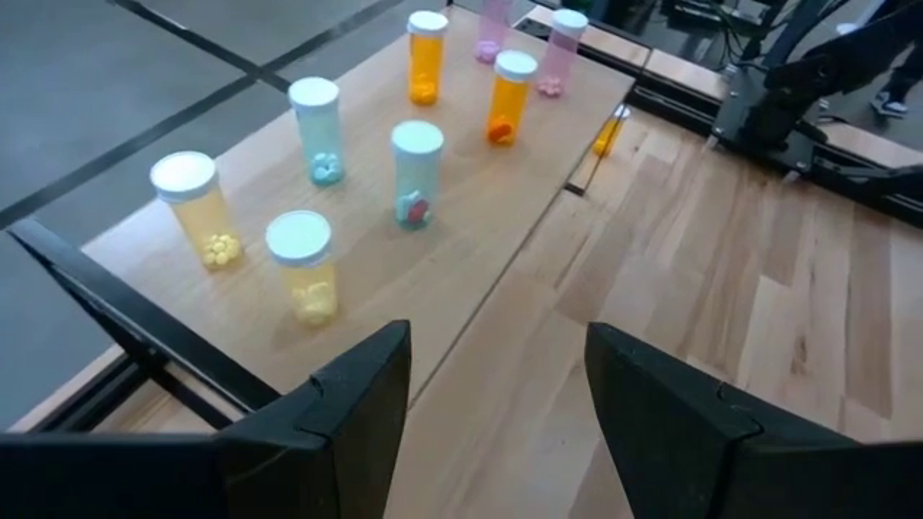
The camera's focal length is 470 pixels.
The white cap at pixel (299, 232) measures 26 mm across.
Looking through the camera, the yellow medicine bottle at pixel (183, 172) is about 208 mm away.
